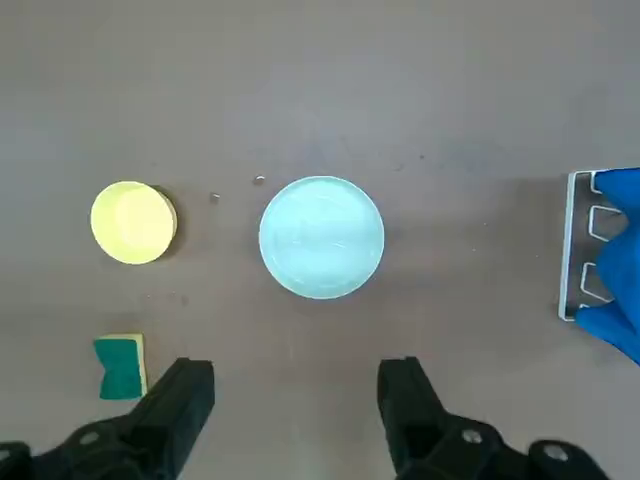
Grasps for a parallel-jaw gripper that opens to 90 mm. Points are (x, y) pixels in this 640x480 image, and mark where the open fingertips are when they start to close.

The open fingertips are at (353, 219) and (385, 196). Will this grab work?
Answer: Yes

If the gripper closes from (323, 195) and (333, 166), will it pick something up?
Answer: Yes

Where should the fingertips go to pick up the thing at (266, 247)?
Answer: [[355, 226], [394, 213]]

